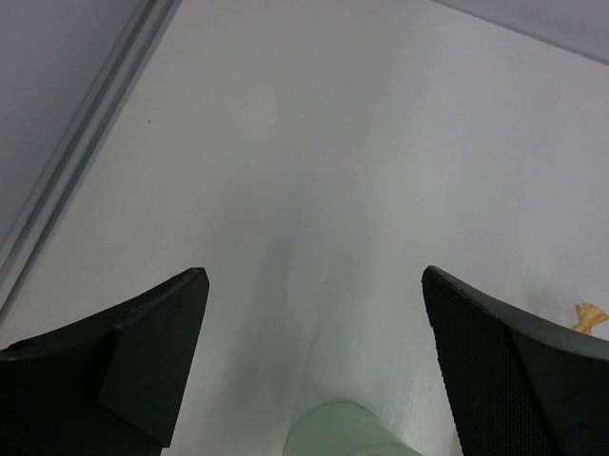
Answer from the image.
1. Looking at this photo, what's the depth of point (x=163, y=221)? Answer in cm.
about 37.4 cm
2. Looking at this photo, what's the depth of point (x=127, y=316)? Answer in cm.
about 9.7 cm
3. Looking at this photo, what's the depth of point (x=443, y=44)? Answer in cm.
about 46.0 cm
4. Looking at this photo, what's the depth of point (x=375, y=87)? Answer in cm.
about 43.5 cm
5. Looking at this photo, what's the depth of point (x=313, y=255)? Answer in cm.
about 38.1 cm
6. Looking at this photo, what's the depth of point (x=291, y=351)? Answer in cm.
about 35.7 cm
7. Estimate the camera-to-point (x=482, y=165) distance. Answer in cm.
about 42.6 cm
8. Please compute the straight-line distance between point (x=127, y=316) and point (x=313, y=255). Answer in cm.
about 28.9 cm
